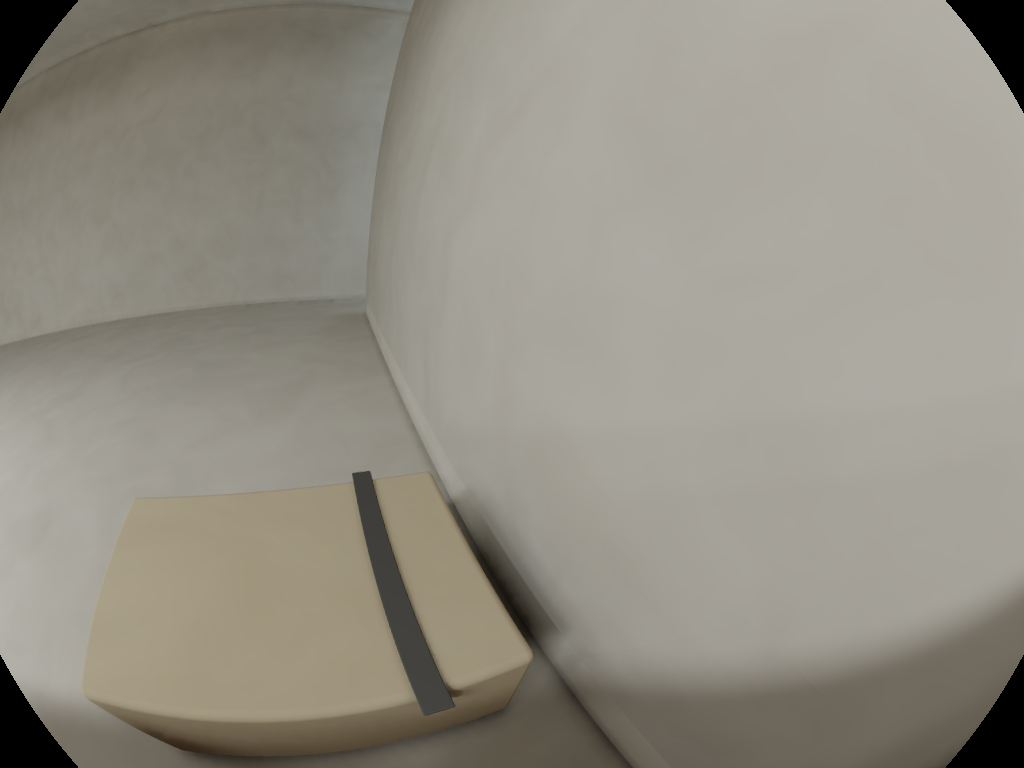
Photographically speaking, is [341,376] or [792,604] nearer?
[792,604]

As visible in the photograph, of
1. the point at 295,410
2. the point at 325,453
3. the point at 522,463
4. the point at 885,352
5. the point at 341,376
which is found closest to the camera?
the point at 885,352

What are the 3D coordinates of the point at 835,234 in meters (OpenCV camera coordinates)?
(0.251, -0.116, 0.170)

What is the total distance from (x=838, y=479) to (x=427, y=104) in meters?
1.706

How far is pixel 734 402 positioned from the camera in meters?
0.276

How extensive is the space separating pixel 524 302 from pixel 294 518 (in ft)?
1.841

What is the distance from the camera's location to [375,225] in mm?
2477

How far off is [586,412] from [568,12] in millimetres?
711

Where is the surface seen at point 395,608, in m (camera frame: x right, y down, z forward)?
(-0.161, 0.311, 0.395)

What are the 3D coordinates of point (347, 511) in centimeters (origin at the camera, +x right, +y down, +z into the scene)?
(-29.7, 23.0, 55.3)

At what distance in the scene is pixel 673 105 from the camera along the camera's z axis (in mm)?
271

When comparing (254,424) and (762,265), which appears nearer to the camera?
(762,265)

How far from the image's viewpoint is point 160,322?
2.232 meters

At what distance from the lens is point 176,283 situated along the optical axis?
8.263ft

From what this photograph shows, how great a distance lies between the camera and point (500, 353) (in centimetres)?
67.9

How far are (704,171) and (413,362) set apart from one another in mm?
1243

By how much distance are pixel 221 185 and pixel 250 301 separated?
55.52 inches

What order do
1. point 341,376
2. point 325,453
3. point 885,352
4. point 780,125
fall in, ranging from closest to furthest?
point 885,352 < point 780,125 < point 325,453 < point 341,376

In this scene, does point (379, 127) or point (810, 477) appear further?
point (379, 127)

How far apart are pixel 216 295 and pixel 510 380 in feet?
13.493

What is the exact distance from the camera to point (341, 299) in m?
3.631

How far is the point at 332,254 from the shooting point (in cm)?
339.0

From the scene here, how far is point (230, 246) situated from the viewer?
2740 mm
